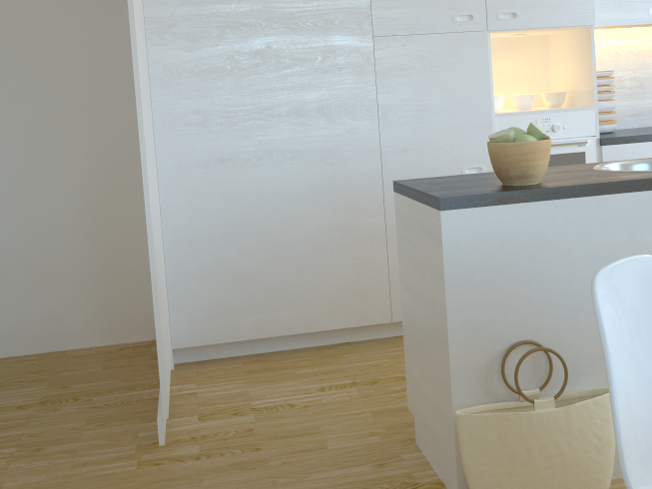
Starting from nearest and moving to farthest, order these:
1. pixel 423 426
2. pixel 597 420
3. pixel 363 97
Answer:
1. pixel 597 420
2. pixel 423 426
3. pixel 363 97

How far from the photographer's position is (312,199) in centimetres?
439

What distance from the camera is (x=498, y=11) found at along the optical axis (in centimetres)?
439

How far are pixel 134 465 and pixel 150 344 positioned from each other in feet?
5.33

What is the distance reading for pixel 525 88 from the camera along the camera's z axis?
5.08 metres

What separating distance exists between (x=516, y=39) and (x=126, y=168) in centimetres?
233

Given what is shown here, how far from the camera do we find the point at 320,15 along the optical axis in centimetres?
426

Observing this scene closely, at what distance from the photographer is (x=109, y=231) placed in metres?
4.86

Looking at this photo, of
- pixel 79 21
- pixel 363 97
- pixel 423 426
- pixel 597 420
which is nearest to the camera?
pixel 597 420

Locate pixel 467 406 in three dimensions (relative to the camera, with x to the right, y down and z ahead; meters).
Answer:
(0.43, 0.49, 2.74)

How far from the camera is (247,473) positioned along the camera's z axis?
316cm

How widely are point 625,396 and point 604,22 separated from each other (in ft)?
11.4

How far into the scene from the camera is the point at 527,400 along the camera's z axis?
2625 millimetres

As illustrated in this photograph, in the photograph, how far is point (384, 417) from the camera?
140 inches

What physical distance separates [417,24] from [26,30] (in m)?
2.05

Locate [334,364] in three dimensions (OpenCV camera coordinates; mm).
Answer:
(45, 566, 4279)

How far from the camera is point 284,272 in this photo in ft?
14.5

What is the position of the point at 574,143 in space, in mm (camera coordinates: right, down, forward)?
(1306, -529, 4557)

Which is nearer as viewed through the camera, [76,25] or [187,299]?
[187,299]

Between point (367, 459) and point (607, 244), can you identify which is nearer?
point (607, 244)

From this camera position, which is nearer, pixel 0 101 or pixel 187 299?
pixel 187 299

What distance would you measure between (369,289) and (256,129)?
0.99 metres

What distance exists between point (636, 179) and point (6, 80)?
11.0 ft
